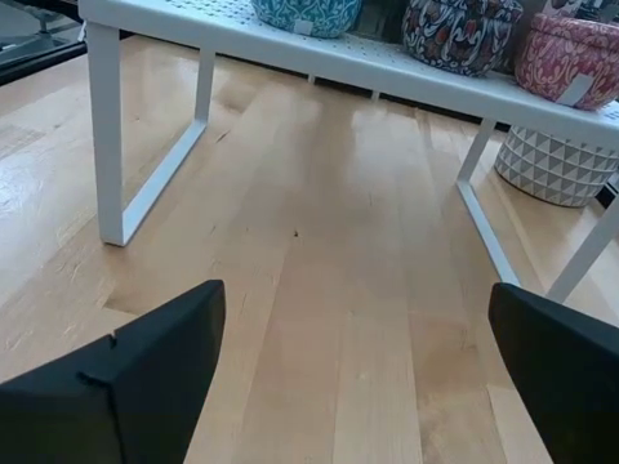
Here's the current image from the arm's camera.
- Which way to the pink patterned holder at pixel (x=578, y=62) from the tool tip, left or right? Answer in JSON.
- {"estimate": "right"}
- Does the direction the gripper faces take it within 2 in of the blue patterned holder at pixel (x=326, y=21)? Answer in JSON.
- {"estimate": false}
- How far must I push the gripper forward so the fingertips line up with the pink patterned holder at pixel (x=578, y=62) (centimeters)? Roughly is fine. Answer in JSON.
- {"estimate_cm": 13}
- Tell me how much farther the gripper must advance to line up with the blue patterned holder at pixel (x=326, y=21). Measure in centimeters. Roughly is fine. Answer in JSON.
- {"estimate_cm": 14}
